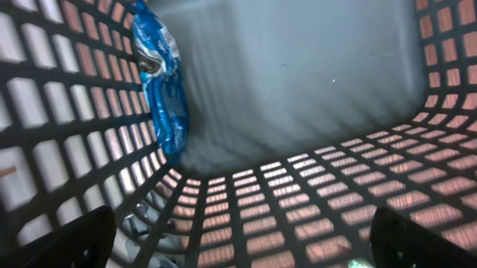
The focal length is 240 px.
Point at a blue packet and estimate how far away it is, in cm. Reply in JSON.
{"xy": [160, 89], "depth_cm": 27.5}
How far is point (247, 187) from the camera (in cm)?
26.6
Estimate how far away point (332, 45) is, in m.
0.32
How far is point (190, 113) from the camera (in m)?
0.32
